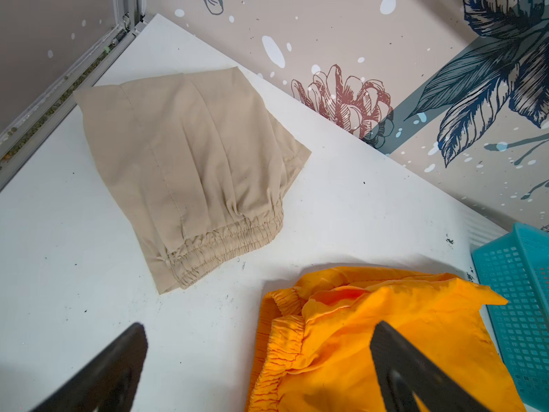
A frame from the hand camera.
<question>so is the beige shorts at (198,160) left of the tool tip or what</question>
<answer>Yes</answer>
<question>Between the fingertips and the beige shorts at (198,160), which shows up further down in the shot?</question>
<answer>The fingertips</answer>
